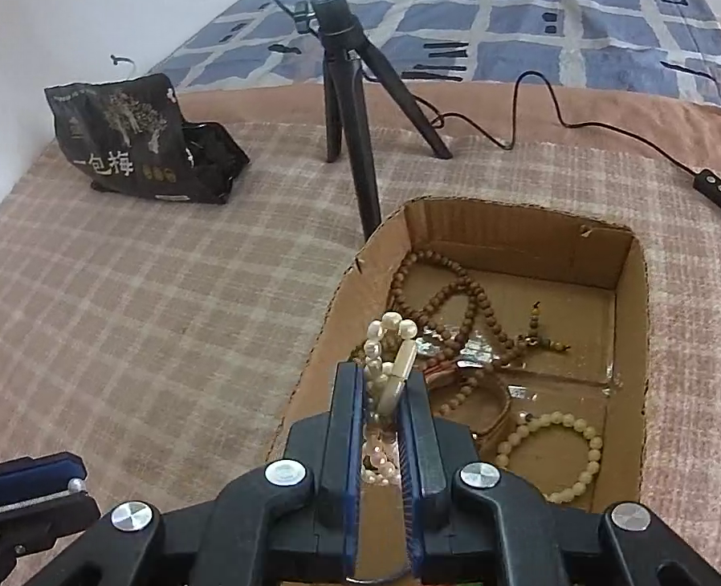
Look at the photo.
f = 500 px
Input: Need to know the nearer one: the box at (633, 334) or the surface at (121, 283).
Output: The box at (633, 334)
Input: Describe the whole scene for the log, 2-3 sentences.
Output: A black two-jaw gripper is over an open cardboard box holding beaded strands and bracelets, with a white beaded piece at its jaws. The box sits on a pinkish-beige checked cloth, with a black tripod and a black printed bag behind it. A black cable runs across the back near a blue patterned fabric.
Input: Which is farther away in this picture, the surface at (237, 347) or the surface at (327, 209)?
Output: The surface at (327, 209)
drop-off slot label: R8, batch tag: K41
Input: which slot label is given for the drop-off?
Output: The drop-off slot label is R8.
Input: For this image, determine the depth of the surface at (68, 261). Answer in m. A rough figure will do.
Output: 0.47 m
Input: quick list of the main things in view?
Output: Gripper, cardboard box, beaded jewelry, tripod, black bag, cable, checked cloth
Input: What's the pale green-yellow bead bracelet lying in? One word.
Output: Box
